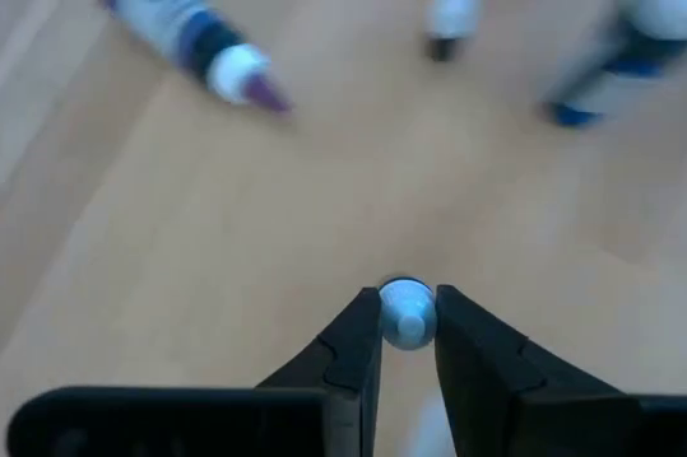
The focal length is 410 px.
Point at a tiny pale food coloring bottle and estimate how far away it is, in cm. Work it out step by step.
Position in the image: (405, 316)
Opposite edges: (405, 277), (411, 350)
Span in the image = √((411 − 405)² + (350 − 277)²) = 73 px
True span ≈ 1.9 cm
Distance = focal length × true span / span in the image = 410 × 1.9 / 73 = 10.7 cm
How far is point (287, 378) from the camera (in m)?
0.06
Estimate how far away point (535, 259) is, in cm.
22.0
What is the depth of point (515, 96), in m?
0.23
